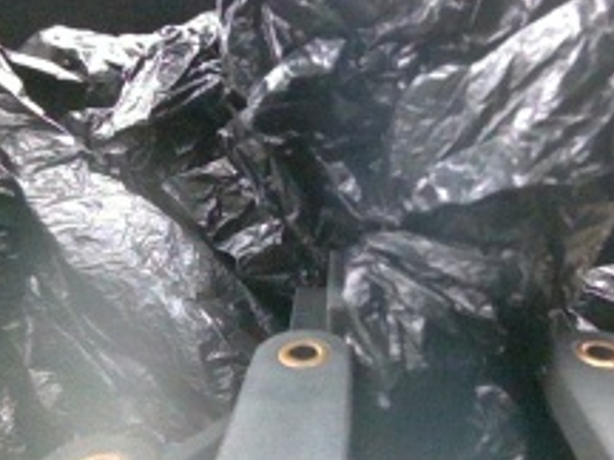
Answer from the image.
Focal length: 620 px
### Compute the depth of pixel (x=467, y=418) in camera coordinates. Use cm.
7.7 cm

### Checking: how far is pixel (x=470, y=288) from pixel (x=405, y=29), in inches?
1.4 in

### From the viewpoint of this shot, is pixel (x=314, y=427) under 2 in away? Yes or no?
no

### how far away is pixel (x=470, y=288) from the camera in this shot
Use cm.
7.5 cm

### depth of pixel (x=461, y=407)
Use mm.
77 mm

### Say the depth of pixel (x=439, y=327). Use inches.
3.0 in

